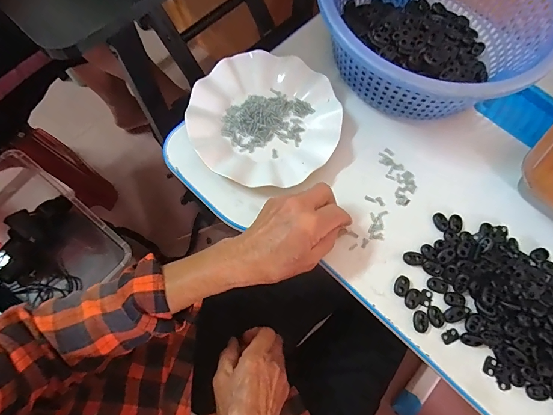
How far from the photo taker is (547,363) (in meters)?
0.33

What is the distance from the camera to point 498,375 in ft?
1.12

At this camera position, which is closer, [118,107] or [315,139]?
[315,139]

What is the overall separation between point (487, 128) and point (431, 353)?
0.29 m

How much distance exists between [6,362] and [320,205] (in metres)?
0.29

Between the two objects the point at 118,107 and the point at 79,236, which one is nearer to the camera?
the point at 79,236

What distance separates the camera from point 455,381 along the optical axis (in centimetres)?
34.4

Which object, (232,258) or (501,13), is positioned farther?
(501,13)

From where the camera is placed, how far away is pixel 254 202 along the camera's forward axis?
1.286 ft

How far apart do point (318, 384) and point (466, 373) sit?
0.657 feet

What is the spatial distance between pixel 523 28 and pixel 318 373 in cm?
52.2

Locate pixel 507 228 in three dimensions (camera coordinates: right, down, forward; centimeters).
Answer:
(26.6, 2.5, 39.3)

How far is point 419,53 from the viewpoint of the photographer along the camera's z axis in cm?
39.5

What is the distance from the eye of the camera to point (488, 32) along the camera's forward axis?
1.545ft

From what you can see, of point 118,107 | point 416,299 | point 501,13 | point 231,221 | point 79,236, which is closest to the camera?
point 416,299

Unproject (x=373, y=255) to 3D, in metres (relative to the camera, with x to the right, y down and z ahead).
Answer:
(0.108, 0.054, 0.380)

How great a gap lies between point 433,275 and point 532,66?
240mm

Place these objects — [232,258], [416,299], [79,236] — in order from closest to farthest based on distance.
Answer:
[232,258] < [416,299] < [79,236]

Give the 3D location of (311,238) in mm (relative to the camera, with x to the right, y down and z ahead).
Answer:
(32, 28, 311)

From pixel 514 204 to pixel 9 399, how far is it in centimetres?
53.3

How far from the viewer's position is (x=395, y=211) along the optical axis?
398 millimetres

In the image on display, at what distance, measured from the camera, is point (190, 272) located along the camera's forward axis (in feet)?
1.07

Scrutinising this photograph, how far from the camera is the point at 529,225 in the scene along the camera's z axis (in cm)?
40.1
